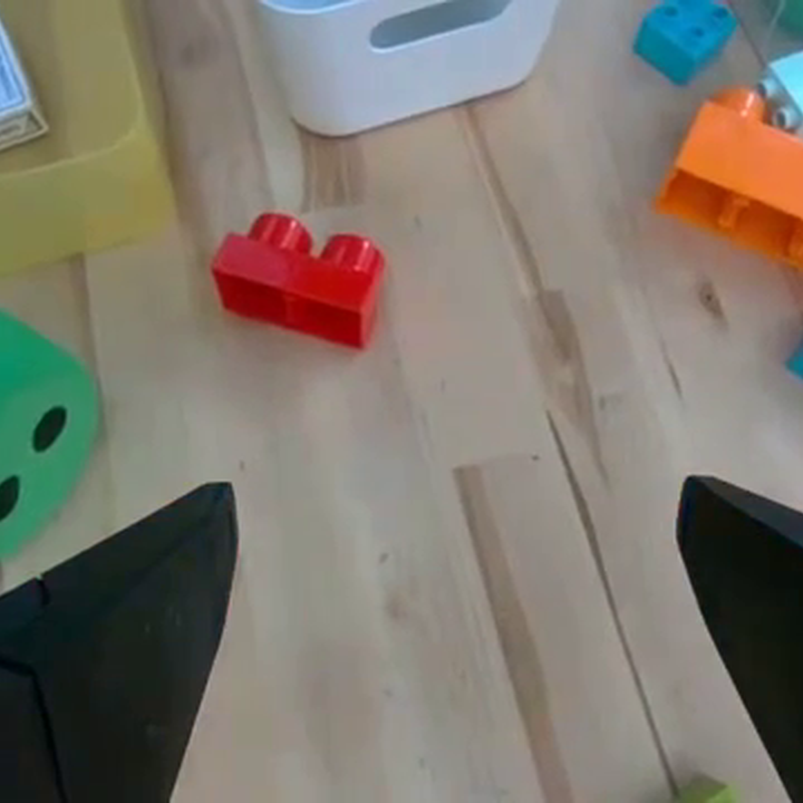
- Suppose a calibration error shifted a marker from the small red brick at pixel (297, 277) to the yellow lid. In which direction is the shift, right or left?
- Left.
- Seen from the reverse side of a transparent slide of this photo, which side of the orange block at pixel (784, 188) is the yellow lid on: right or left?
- Right.
